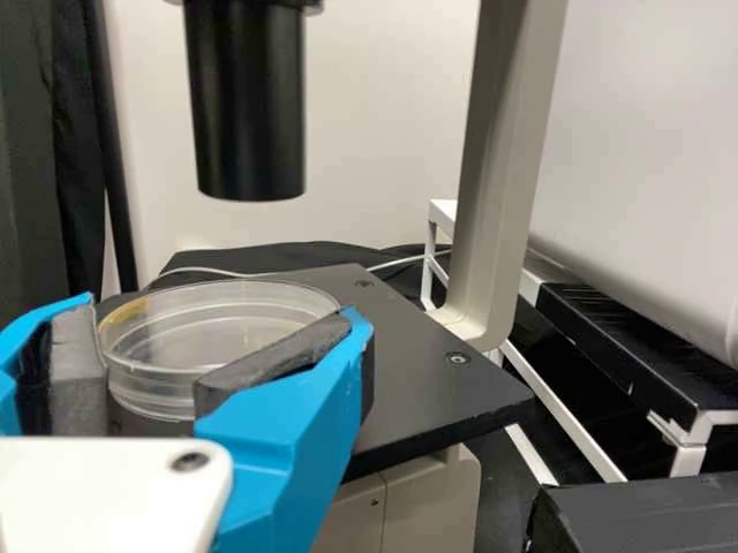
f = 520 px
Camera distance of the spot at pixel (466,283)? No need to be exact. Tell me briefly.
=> The camera sees the spot at pixel (466,283) at a depth of 31 centimeters.
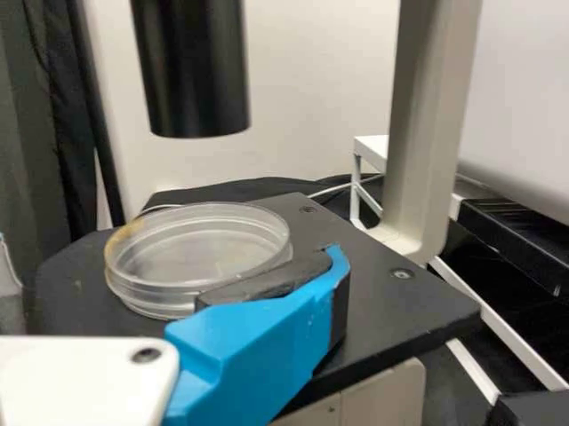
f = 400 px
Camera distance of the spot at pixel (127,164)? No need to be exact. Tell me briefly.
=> The camera sees the spot at pixel (127,164) at a depth of 95 centimeters.
